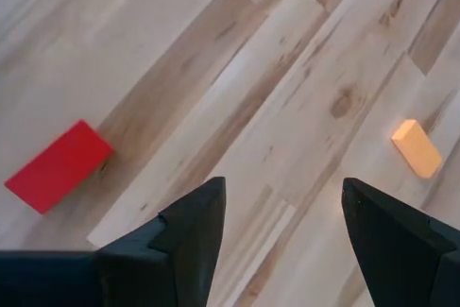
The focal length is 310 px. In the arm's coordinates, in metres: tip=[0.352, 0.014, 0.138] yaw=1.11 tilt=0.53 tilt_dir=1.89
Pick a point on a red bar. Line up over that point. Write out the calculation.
Red bar: pixel (58, 166)
Where the gripper would land: (204, 165)
Offset right in the picture ~ -0.099 m
Offset up in the picture ~ 0.004 m
Picture right, in the arm's axes = (cos(yaw), sin(yaw)) = (cos(1.11), sin(1.11)) = (0.445, 0.896)
Picture up, in the arm's axes = (-sin(yaw), cos(yaw)) = (-0.896, 0.445)
Move = offset right * picture right + offset up * picture up = -0.099 * (0.445, 0.896) + 0.004 * (-0.896, 0.445) = (-0.048, -0.087) m
Target = tip + move = (0.352, 0.014) + (-0.048, -0.087) = (0.304, -0.073) m
Length of the move = sqrt((-0.048)**2 + (-0.087)**2) = 0.099 m
Lined up to begin with (within 0.02 m)? 0.099 >= 0.02, so no
